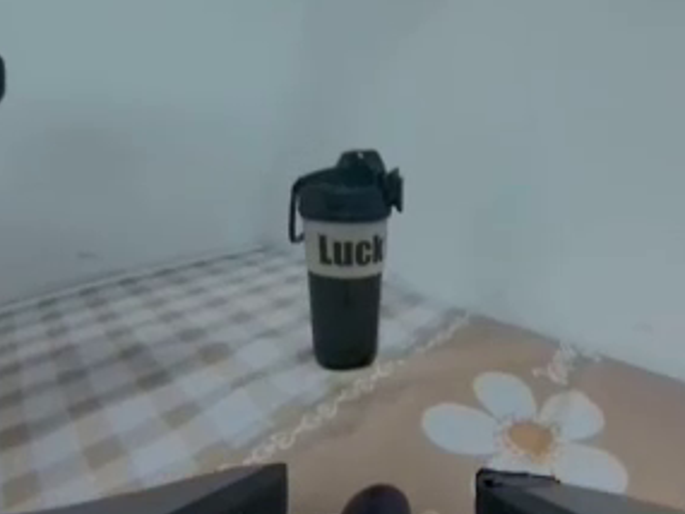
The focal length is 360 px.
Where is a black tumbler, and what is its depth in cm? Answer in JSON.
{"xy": [342, 205], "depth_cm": 30.7}
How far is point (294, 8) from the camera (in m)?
0.637
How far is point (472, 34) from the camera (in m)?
0.443
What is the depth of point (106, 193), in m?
0.604
